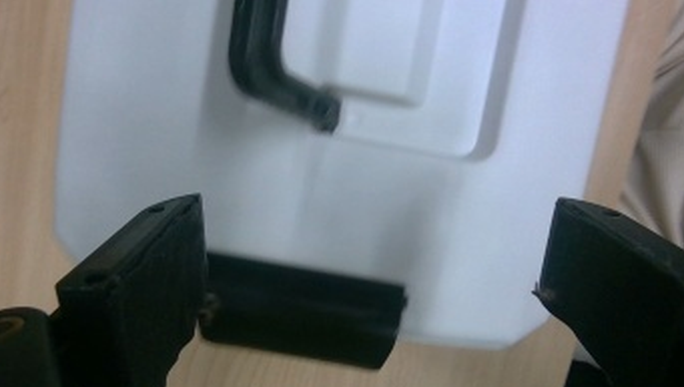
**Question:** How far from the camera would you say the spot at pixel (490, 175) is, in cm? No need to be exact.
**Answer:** 14

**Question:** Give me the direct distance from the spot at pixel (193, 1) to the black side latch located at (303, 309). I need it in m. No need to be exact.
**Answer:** 0.10

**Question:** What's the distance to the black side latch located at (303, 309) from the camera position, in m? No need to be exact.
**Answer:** 0.14

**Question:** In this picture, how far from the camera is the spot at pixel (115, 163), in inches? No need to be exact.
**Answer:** 6

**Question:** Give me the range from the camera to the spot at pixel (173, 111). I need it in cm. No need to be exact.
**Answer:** 14

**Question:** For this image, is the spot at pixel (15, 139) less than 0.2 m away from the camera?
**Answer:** no

